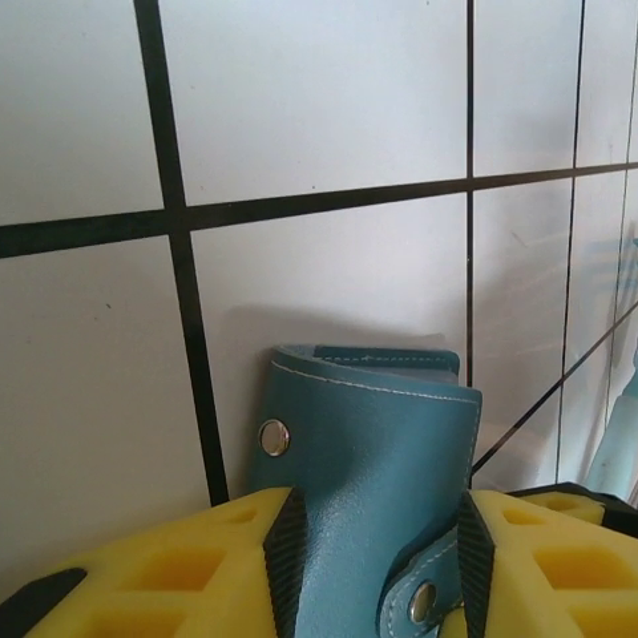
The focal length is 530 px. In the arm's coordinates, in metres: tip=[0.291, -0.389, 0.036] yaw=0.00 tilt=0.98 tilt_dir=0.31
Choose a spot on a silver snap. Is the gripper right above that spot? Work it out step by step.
Silver snap: at (274, 437)
Going straight down, the gripper lands at: (335, 495)
Gap right in the image: about -0.005 m
Gap up in the image: about 0.012 m
Image right, in the arm's axes = (cos(yaw), sin(yaw)) = (cos(0.00), sin(0.00)) = (1.000, 0.000)
Image up, in the arm's axes = (-sin(yaw), cos(yaw)) = (0.000, 1.000)
Move = gap right * image right + gap up * image up = -0.005 * (1.000, 0.000) + 0.012 * (0.000, 1.000) = (-0.005, 0.012) m
Target = tip + move = (0.291, -0.389) + (-0.005, 0.012) = (0.286, -0.377) m
Distance to move = sqrt((-0.005)^2 + 0.012^2) = 0.013 m
Lined up (within 0.02 m)? 0.013 < 0.02, so yes
